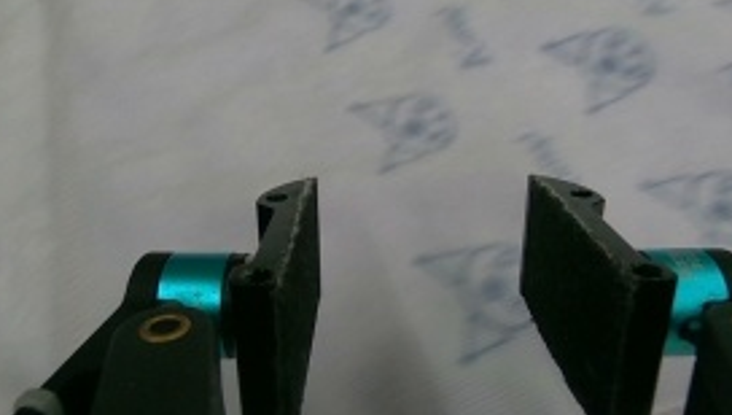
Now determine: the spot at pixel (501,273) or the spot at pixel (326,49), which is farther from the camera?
spot at pixel (326,49)
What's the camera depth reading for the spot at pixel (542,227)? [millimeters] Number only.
105
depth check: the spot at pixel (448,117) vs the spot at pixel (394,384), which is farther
spot at pixel (448,117)
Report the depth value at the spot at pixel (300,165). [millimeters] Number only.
197
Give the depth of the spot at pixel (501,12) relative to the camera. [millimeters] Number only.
224
